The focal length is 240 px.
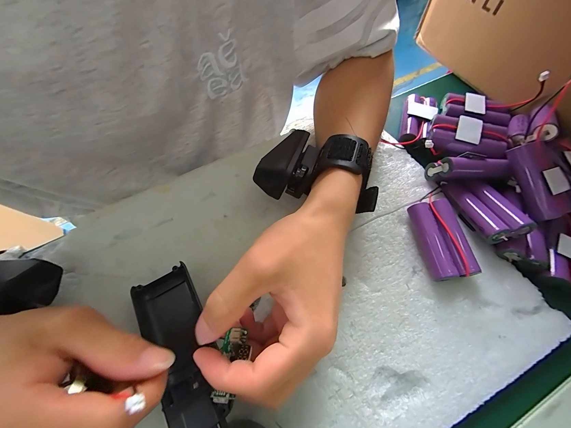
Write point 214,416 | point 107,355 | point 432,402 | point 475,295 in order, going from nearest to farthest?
point 107,355
point 214,416
point 432,402
point 475,295

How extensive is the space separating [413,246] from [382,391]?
4.53 inches

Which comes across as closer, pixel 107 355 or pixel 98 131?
pixel 107 355

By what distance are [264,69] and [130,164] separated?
0.520ft

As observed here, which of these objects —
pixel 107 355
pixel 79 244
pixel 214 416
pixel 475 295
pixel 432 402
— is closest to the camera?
pixel 107 355

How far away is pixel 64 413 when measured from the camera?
95mm

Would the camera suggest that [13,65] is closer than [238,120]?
Yes

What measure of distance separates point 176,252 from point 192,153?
107 mm

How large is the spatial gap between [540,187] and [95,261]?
38.2 centimetres

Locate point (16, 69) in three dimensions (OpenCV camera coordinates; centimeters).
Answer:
(-14.2, -7.7, 13.0)

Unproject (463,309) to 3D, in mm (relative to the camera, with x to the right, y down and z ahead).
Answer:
(139, 75, 191)

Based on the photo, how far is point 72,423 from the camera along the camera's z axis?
0.309 feet

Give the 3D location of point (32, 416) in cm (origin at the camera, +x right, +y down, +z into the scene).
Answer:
(-9.3, 7.5, 9.0)

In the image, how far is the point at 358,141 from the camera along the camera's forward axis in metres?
0.189

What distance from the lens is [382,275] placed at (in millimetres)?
205

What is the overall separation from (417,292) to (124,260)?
250mm

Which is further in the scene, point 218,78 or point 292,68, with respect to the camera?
point 292,68

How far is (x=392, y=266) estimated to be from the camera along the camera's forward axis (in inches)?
8.21

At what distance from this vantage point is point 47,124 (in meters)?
0.163

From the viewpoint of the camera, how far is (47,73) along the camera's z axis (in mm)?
137

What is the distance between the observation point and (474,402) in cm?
16.5

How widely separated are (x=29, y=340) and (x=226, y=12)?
220 millimetres

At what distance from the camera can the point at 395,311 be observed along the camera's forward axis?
194mm
